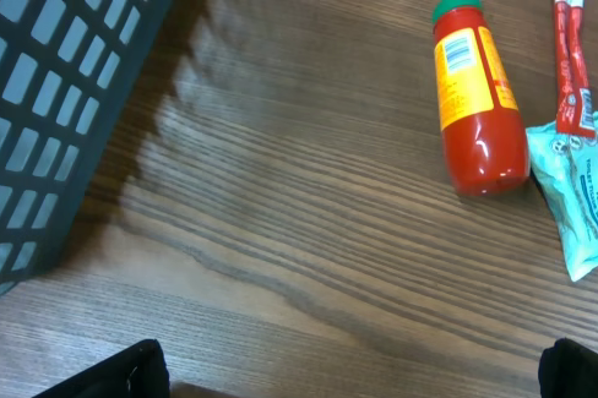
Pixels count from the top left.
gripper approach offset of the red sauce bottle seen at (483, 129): 21 centimetres
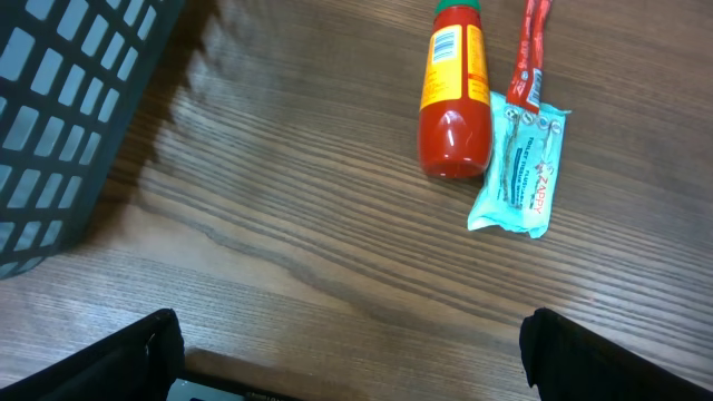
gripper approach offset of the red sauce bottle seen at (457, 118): 21 centimetres
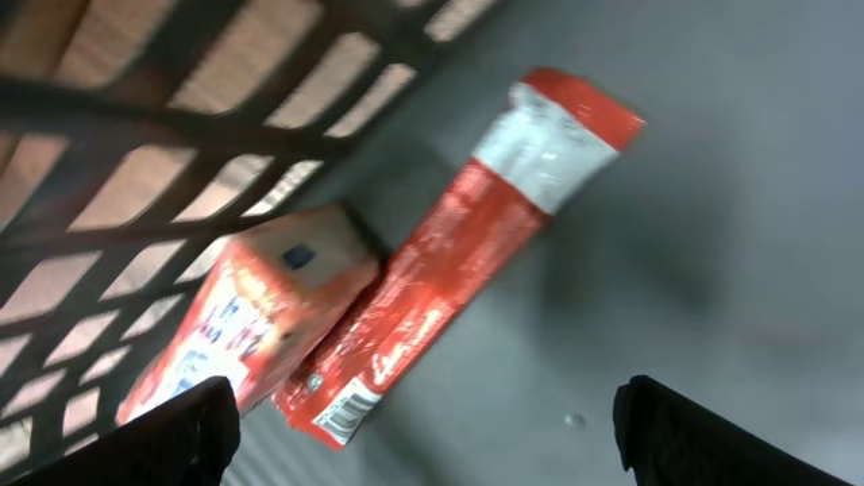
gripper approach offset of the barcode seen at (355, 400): 4 centimetres
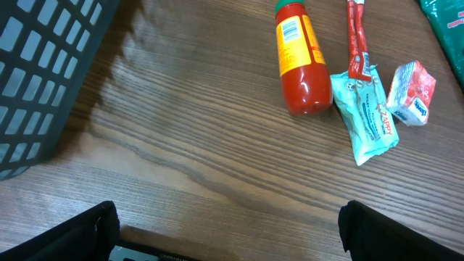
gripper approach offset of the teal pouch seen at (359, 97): 23 centimetres
